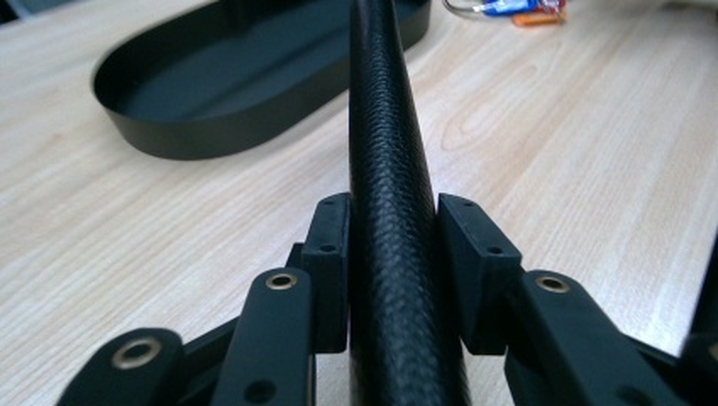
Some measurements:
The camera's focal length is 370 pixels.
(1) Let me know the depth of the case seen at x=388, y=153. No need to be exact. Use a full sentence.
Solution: In camera coordinates, the case seen at x=388, y=153 has a depth of 0.11 m.
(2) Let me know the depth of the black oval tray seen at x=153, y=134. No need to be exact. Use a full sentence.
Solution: In camera coordinates, the black oval tray seen at x=153, y=134 has a depth of 0.22 m.
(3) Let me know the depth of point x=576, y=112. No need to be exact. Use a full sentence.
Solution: In camera coordinates, point x=576, y=112 has a depth of 0.25 m.
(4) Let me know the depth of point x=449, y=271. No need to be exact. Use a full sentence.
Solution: In camera coordinates, point x=449, y=271 has a depth of 0.09 m.
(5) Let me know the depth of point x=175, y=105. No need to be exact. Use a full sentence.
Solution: In camera coordinates, point x=175, y=105 has a depth of 0.28 m.
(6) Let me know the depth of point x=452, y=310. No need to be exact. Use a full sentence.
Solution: In camera coordinates, point x=452, y=310 has a depth of 0.08 m.
